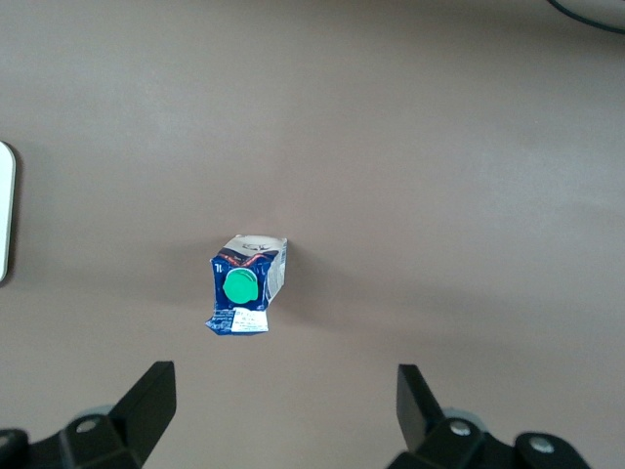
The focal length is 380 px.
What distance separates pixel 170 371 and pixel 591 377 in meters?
0.673

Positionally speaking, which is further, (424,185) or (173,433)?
(173,433)

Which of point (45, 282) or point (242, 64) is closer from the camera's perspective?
point (242, 64)

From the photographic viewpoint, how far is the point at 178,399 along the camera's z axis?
584mm

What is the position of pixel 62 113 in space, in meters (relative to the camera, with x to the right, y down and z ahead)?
(-0.360, -0.174, 0.532)

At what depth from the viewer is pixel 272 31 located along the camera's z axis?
0.519 metres

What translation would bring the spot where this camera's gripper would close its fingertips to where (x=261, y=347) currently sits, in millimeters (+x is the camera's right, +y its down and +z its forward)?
(-71, 110, 411)

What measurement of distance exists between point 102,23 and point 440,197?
534mm

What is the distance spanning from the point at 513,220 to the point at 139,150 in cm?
55.2

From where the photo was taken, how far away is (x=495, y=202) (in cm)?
54.9

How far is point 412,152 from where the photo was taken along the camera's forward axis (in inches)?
21.25

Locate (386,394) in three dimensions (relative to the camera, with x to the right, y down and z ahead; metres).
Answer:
(0.110, 0.245, 0.584)

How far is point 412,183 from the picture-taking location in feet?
1.788

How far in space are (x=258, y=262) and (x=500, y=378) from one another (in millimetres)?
447

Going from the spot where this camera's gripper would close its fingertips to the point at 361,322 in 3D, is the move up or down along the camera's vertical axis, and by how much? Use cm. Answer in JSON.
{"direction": "down", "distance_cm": 7.1}

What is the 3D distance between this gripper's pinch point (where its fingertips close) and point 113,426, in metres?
0.072

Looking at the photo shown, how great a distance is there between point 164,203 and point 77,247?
0.485ft

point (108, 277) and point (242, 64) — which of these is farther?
point (108, 277)

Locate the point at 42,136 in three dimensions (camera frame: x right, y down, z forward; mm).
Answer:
(-390, -143, 536)

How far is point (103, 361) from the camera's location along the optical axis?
577mm

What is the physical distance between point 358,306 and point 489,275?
0.201 metres

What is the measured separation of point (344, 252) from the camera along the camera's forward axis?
557mm

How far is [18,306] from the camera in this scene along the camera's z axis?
22.25 inches

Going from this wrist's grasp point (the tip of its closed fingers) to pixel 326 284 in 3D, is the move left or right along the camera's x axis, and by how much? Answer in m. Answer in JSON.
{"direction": "right", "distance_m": 0.028}

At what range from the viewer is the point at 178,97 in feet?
1.737
